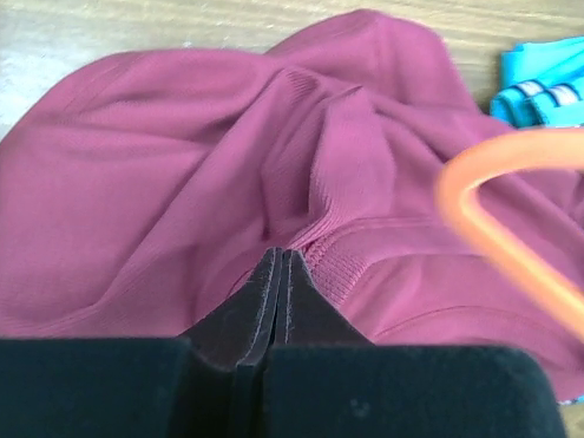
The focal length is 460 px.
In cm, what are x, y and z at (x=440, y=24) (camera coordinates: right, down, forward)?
(8.7, -11.4, 26.3)

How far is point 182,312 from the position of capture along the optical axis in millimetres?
180

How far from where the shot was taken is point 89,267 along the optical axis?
168 millimetres

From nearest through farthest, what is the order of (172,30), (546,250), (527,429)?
(527,429) → (172,30) → (546,250)

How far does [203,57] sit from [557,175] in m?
0.189

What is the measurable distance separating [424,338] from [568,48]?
0.645 ft

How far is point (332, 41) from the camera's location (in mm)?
222

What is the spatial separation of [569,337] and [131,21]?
285 millimetres

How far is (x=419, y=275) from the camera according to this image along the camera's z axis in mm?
237

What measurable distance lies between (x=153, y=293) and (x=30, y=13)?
132mm

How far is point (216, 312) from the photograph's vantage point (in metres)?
0.095

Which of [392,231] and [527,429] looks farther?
[392,231]

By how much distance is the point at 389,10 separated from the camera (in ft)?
0.824

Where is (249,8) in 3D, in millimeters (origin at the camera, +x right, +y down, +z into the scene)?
(-21, -104, 226)

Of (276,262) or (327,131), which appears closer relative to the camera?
(276,262)

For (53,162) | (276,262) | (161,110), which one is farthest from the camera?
(161,110)

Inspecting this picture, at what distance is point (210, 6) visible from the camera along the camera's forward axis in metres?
0.219

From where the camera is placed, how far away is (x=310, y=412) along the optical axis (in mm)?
31

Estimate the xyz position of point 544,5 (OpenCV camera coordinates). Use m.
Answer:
(0.164, -0.138, 0.287)

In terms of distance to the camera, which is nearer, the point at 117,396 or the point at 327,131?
the point at 117,396

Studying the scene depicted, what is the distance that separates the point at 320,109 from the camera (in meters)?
0.197

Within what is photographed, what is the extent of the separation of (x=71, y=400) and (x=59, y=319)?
146 millimetres

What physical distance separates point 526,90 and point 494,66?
0.034 metres
